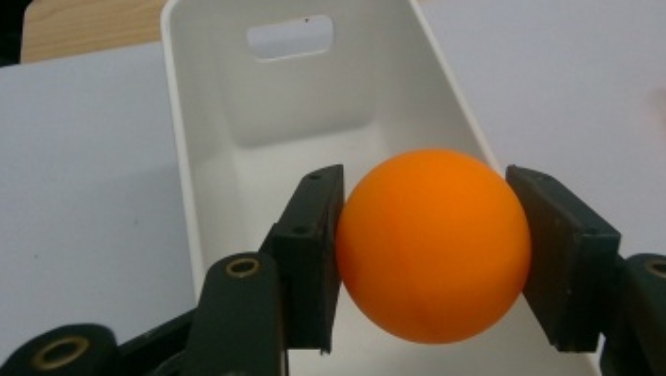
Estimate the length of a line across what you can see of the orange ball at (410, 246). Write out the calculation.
True size ≈ 4.1 cm
Edge pixels: (336, 246), (529, 246)
Apparent size = 529 - 336 = 193 px
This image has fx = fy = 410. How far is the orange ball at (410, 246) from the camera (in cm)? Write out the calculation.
Depth = focal length * true size / apparent size = 410 * 4.1 / 193 = 8.7 cm
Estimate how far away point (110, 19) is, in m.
0.306
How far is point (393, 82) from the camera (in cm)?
21.0
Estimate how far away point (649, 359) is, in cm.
6.0
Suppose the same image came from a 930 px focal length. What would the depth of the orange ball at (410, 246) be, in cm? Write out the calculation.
Depth = focal length * true size / apparent size = 930 * 4.1 / 193 = 19.8 cm
